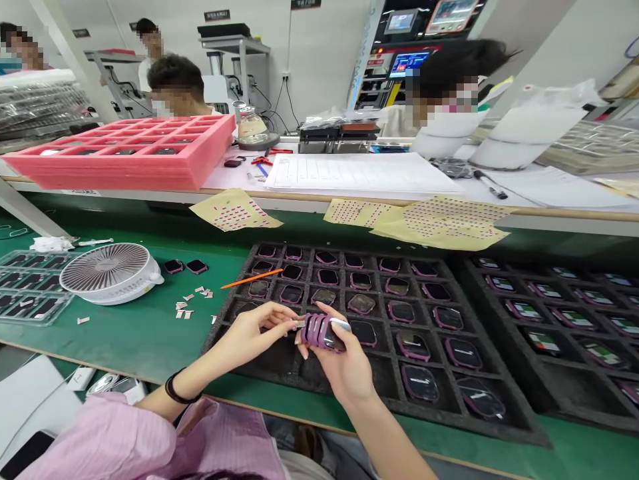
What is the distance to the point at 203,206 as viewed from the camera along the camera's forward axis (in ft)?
1.227

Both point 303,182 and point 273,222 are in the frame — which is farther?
point 273,222

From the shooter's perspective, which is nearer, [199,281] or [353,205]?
[353,205]

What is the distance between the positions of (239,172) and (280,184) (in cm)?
11.5

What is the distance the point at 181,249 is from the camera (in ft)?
1.642

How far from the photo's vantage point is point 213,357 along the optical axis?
22.5cm

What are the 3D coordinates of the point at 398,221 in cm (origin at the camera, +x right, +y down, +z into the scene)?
(12.3, -4.1, 40.5)

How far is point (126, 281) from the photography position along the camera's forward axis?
1.051 ft

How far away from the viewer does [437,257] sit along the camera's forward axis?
1.943 ft

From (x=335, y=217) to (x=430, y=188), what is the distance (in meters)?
0.147

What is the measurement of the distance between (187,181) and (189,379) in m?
0.361

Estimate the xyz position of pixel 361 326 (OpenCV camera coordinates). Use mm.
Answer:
(67, 195, 393)

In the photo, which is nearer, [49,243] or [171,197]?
[171,197]

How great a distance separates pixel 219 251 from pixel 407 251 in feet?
1.585

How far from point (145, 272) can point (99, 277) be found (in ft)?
0.265

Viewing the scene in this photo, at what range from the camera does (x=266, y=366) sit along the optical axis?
30.4 cm

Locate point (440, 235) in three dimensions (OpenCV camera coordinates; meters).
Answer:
(0.195, -0.010, 0.435)

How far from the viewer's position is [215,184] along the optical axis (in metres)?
0.349

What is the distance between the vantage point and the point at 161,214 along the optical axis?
69.9 cm

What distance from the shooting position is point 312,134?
0.491 m

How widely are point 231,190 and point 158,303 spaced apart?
342mm
